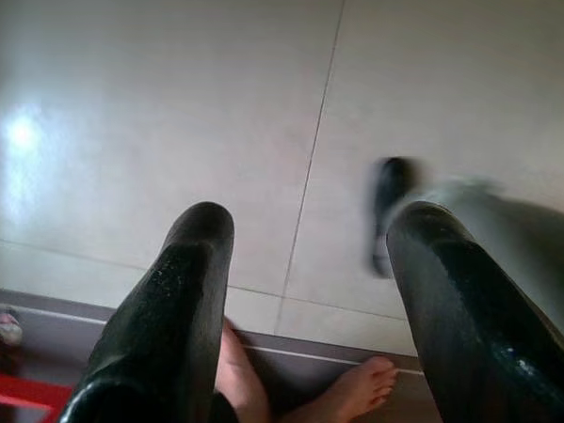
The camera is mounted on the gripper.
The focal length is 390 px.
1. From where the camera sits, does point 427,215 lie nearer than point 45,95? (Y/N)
Y.
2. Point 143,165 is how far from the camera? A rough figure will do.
Seen from the camera, point 143,165 lies at a depth of 645 mm.
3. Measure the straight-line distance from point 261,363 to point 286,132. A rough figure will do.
Taking depth into account, point 261,363 and point 286,132 are 416 mm apart.
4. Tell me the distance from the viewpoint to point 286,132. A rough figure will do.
Point 286,132 appears at a camera distance of 613 mm.
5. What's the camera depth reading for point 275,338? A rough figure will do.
From the viewpoint of this photo, point 275,338 is 688 mm away.
